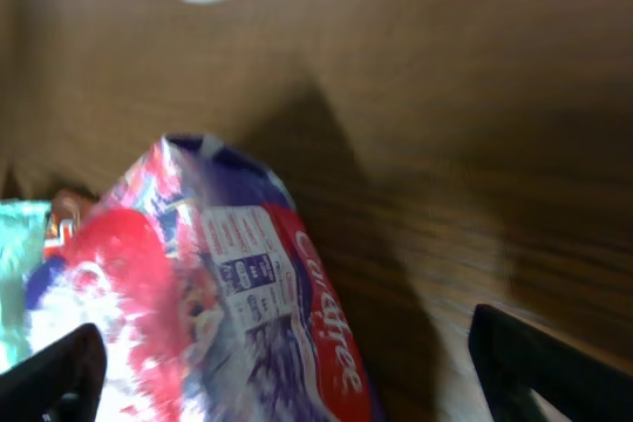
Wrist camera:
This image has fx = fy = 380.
* **distance from fingertips to the mint-green packet @ (4, 227):** 0.21m
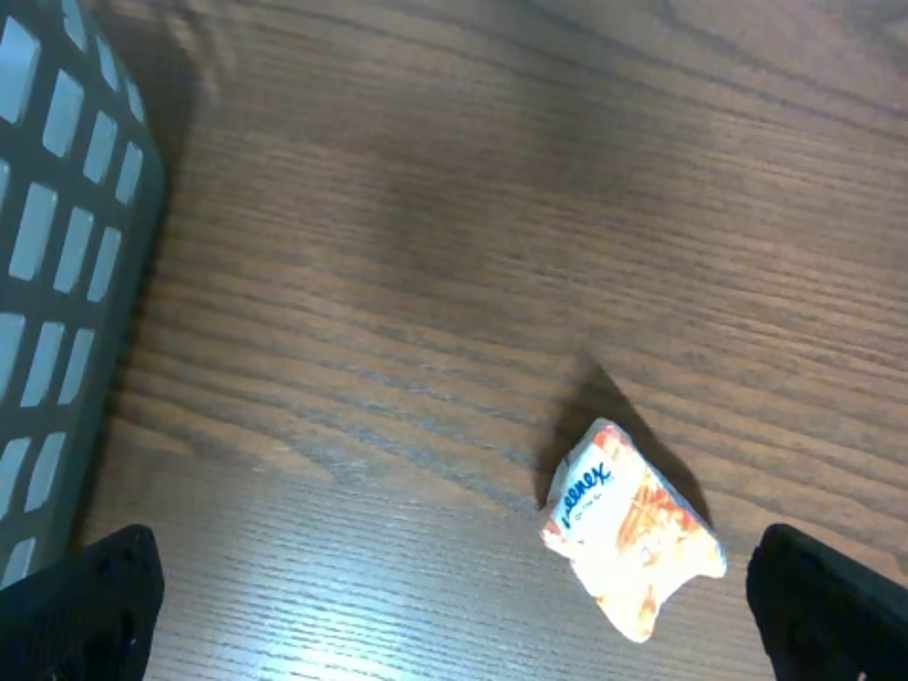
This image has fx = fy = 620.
* **distance from fingertips to the snack @ (634, 540):** 0.14m
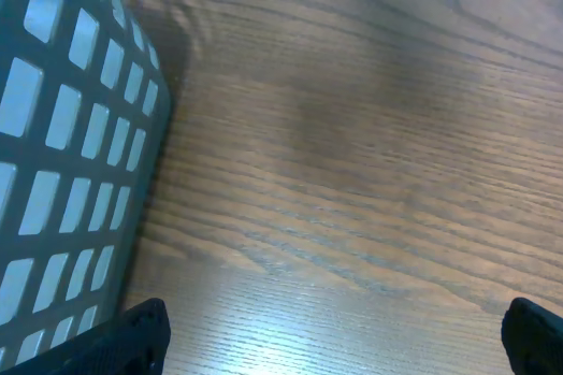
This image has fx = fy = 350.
* **distance from fingertips to the grey basket @ (80, 95):** 0.14m
